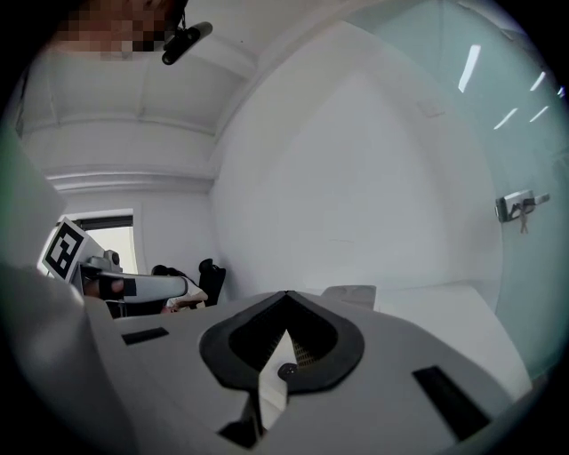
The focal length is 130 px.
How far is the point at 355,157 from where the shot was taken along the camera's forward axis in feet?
1.672

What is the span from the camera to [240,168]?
111.6 centimetres

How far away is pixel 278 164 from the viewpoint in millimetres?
808

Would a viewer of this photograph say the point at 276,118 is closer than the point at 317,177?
No

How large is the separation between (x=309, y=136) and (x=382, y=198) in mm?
491

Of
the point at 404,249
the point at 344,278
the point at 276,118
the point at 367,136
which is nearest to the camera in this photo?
the point at 404,249

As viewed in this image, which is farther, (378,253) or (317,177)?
(317,177)

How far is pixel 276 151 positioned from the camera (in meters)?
0.809

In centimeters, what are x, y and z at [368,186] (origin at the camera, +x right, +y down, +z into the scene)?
(33.4, -16.5, 49.1)

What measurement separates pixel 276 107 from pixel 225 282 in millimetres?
1962

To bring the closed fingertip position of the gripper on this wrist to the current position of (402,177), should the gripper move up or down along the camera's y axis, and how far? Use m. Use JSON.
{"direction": "up", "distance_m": 0.238}

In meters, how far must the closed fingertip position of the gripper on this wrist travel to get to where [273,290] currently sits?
0.961

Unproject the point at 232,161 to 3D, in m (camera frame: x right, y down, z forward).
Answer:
(-0.549, -0.653, 1.216)

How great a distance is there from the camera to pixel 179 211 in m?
1.435

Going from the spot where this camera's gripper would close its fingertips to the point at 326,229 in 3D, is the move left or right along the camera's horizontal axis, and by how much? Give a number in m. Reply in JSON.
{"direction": "right", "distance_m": 0.200}

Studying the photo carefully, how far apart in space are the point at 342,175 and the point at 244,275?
1174 mm

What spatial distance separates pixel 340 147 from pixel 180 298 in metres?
1.537

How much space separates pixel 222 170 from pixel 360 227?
149.8 centimetres

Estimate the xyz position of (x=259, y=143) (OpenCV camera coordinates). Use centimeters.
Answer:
(-21.4, -63.3, 92.0)

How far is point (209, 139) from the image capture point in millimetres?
1816

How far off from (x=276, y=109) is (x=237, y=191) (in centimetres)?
74.7

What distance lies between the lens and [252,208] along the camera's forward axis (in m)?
1.039

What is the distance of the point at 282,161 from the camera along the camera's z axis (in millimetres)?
788

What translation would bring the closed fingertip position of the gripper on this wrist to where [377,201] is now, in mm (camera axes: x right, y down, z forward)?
(368, -153, 368)

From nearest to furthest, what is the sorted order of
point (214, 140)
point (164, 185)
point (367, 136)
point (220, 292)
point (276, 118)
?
point (367, 136)
point (276, 118)
point (164, 185)
point (220, 292)
point (214, 140)

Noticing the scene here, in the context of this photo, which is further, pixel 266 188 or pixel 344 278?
pixel 266 188

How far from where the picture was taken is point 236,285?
1.387 meters
